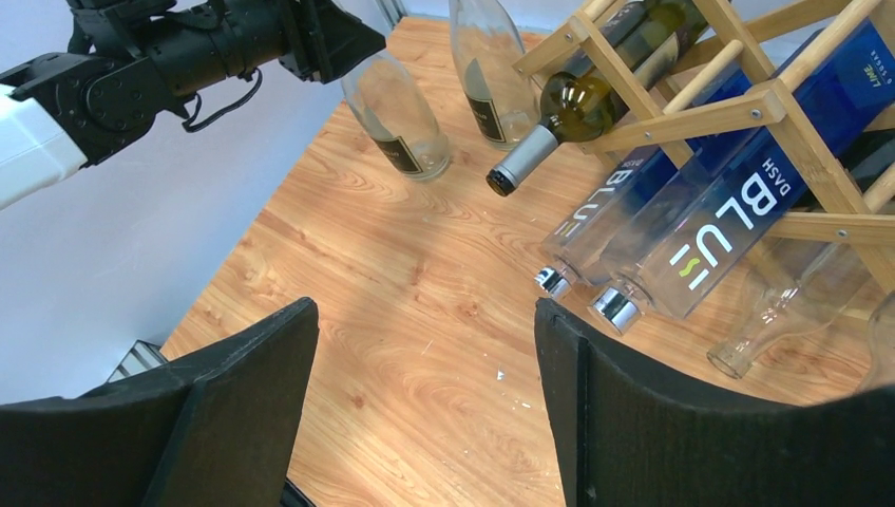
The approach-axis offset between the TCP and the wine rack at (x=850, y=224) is 12 cm.
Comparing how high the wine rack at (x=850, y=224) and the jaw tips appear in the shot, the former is higher.
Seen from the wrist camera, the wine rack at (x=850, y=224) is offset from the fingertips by 27 cm to the right.
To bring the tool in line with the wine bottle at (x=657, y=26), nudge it right.
